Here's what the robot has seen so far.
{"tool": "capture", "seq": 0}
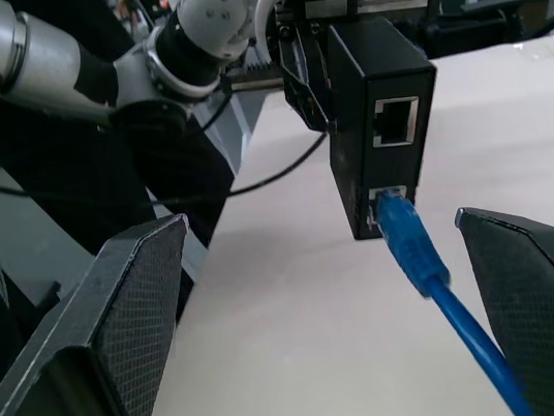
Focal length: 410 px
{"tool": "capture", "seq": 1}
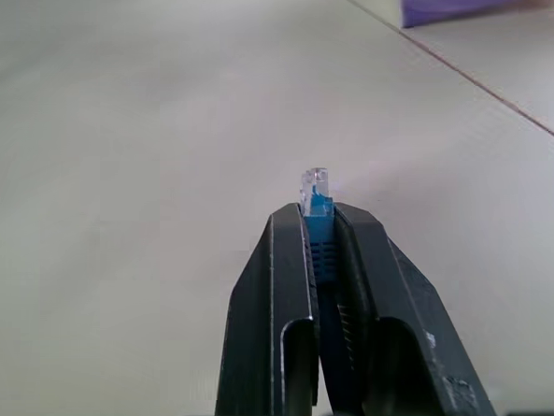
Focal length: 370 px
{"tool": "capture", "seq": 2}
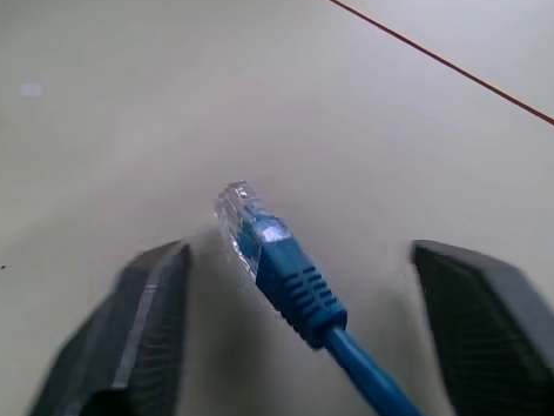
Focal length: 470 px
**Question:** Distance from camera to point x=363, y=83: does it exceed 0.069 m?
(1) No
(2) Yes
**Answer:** (2) Yes

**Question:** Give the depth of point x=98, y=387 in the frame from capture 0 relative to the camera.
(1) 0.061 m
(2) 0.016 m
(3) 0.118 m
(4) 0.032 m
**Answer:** (1) 0.061 m

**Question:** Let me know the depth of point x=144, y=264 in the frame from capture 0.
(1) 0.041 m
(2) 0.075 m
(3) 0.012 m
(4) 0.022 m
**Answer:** (2) 0.075 m

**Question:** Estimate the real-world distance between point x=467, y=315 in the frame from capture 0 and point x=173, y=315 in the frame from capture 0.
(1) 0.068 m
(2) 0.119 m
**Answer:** (1) 0.068 m

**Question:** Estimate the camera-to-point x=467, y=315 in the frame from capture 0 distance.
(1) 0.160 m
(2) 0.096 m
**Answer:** (2) 0.096 m

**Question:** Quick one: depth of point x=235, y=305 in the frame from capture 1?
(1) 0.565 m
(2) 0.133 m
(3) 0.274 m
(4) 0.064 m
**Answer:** (4) 0.064 m

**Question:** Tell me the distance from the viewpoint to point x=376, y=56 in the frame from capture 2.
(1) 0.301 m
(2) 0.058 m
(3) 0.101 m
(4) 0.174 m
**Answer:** (4) 0.174 m

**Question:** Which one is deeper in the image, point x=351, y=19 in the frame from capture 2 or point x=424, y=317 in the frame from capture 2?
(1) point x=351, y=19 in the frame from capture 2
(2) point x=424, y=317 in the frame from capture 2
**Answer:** (1) point x=351, y=19 in the frame from capture 2

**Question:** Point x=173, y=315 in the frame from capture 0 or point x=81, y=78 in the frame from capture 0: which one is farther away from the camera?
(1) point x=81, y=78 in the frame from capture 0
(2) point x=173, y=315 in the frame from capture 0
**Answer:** (1) point x=81, y=78 in the frame from capture 0

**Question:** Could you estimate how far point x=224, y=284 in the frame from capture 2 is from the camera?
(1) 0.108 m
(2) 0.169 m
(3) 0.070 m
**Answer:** (1) 0.108 m

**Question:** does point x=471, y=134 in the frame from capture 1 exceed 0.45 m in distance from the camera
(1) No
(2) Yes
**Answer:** (1) No

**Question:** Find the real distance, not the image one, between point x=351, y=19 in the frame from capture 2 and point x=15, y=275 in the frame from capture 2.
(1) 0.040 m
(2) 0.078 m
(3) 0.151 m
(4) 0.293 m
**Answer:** (3) 0.151 m

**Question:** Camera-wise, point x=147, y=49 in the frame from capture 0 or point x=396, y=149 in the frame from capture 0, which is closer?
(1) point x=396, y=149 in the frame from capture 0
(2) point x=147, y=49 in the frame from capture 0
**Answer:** (1) point x=396, y=149 in the frame from capture 0

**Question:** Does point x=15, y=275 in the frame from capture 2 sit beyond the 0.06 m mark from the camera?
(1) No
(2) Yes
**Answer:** (2) Yes

